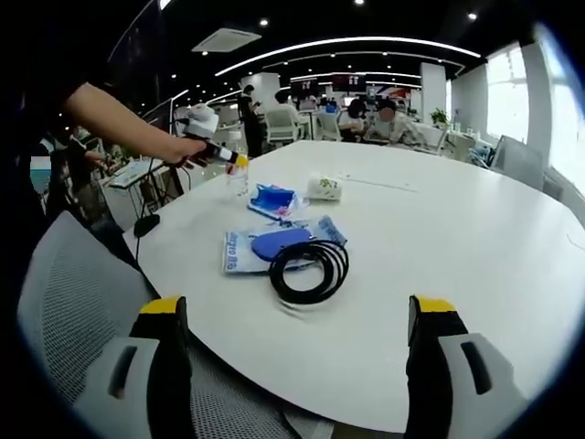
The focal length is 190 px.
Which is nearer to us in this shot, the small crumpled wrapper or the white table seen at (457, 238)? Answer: The white table
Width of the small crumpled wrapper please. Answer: About 0.086 m
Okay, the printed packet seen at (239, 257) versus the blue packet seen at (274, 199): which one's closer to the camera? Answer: The printed packet
